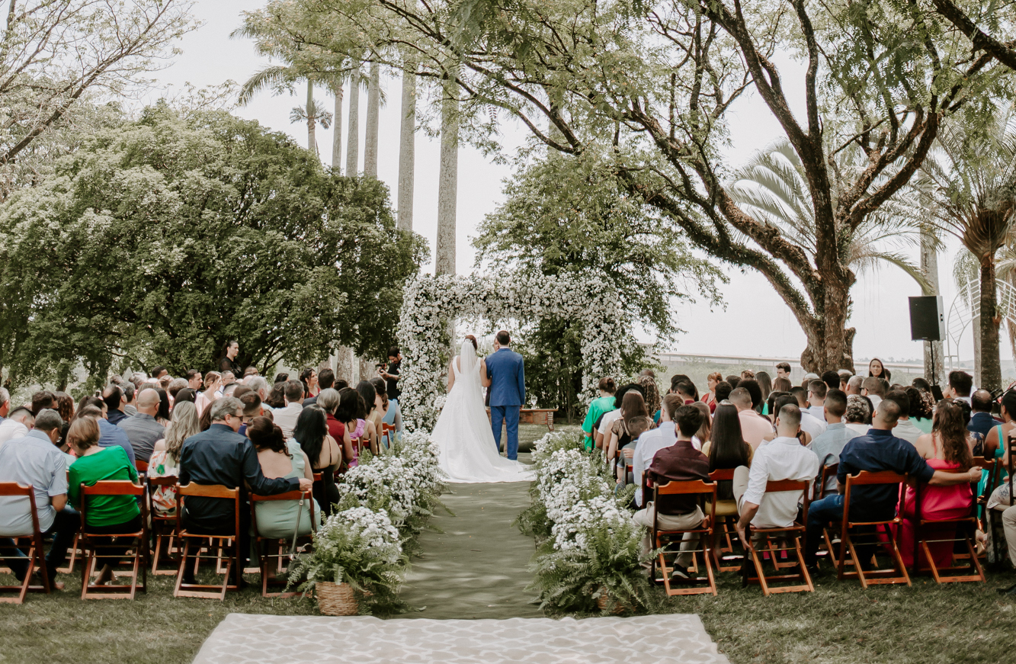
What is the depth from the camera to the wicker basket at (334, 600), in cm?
593.8
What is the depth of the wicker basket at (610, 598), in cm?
587.9
